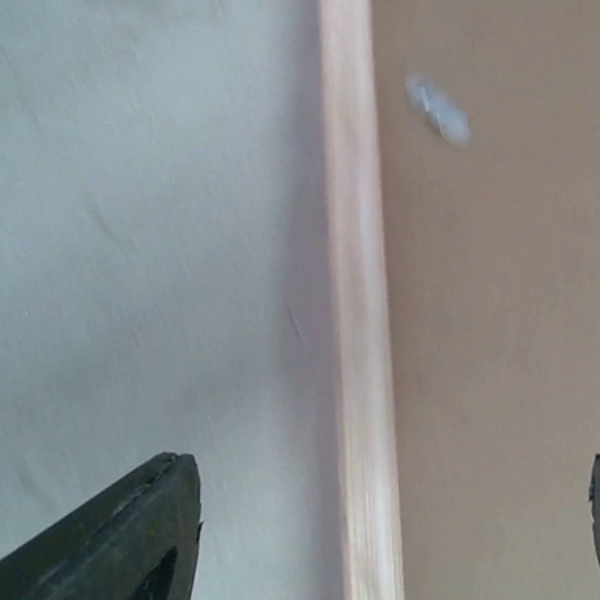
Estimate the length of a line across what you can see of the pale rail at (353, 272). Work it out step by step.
Real size ≈ 1.7 cm
Edges: (330, 274), (384, 271)
Apparent size = √((384 − 330)² + (274 − 271)²) = 54 px
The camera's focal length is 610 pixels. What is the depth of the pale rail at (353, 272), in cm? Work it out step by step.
Depth = focal length × real size / apparent size = 610 × 1.7 / 54 = 19.2 cm
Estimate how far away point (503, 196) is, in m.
0.193
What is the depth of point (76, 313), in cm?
17.9
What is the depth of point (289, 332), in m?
0.182
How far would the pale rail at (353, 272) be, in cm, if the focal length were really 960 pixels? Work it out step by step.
Depth = focal length × real size / apparent size = 960 × 1.7 / 54 = 30.2 cm
